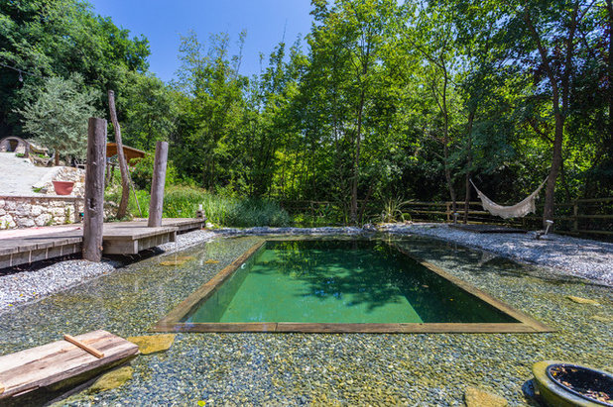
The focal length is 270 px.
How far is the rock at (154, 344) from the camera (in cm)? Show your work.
Opposite edges: (127, 339), (175, 334)
Physical size ≈ 33.3 cm
Size in the image = √((175 - 127)² + (339 - 334)²) = 48 px
Distance = focal length · physical size / size in the image = 270 · 33.3 / 48 = 187.3 cm
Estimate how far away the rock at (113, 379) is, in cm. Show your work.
Opposite edges: (88, 389), (133, 372)
Physical size ≈ 26.8 cm
Size in the image = √((133 - 88)² + (389 - 372)²) = 48 px
Distance = focal length · physical size / size in the image = 270 · 26.8 / 48 = 150.8 cm
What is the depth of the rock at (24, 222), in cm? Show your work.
Opposite edges: (15, 222), (36, 221)
Physical size ≈ 41.4 cm
Size in the image = √((36 - 15)² + (222 - 221)²) = 21 px
Distance = focal length · physical size / size in the image = 270 · 41.4 / 21 = 532.3 cm
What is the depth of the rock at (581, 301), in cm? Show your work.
Opposite edges: (566, 298), (600, 304)
Physical size ≈ 34.1 cm
Size in the image = √((600 - 566)² + (304 - 298)²) = 35 px
Distance = focal length · physical size / size in the image = 270 · 34.1 / 35 = 263.1 cm
